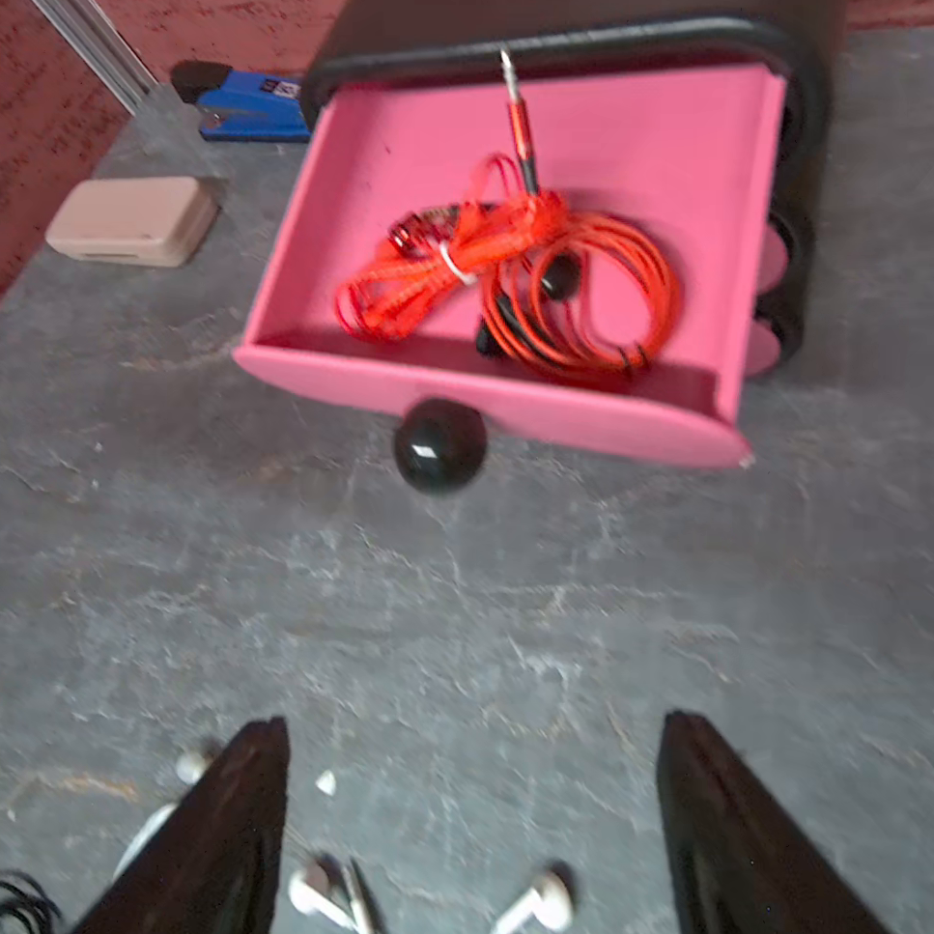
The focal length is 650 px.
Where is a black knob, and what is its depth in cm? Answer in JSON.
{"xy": [440, 440], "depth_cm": 19.8}
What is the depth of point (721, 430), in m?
0.164
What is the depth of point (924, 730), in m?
0.239
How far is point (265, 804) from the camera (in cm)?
8.5
